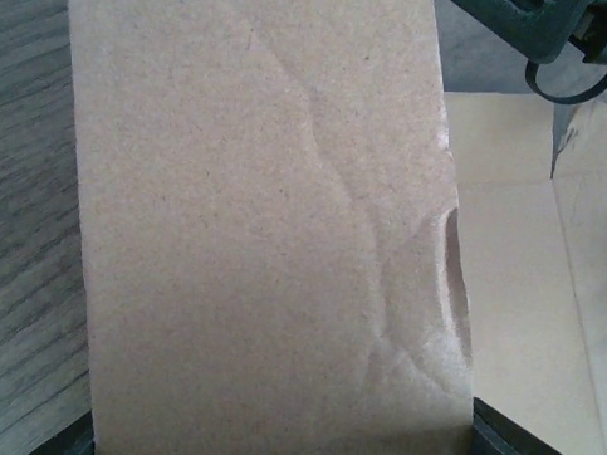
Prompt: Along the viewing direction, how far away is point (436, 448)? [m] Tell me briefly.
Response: Along the camera's viewing axis, point (436, 448) is 0.078 m out.

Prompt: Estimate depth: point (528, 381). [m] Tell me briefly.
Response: Seen from the camera, point (528, 381) lies at a depth of 0.329 m.

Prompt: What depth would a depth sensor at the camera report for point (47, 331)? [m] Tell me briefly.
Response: Seen from the camera, point (47, 331) lies at a depth of 0.217 m.

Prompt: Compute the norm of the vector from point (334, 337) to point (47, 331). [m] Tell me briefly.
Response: A straight line from point (334, 337) to point (47, 331) would be 0.187 m long.

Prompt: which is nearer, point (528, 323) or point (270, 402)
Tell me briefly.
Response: Of point (528, 323) and point (270, 402), nearest the camera position is point (270, 402).

